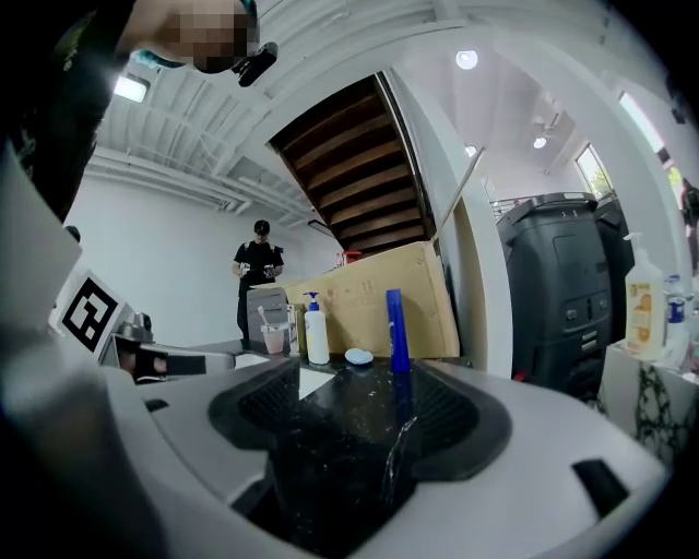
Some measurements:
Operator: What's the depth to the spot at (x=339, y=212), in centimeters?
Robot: 224.8 centimeters
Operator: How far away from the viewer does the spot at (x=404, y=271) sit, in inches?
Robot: 14.7 inches
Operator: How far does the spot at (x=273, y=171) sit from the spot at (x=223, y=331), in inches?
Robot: 91.6 inches
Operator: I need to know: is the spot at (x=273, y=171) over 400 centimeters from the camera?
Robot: No
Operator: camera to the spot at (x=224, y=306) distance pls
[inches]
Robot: 81.5 inches
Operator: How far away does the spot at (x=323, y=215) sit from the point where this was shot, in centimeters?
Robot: 221.2 centimeters
